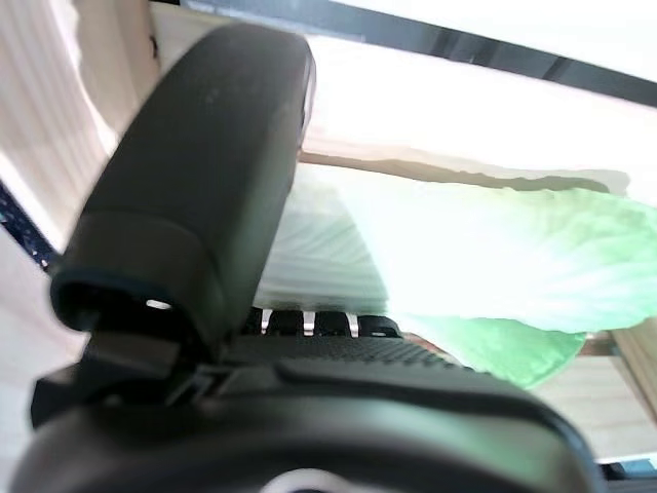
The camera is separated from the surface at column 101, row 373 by 1.9 inches.
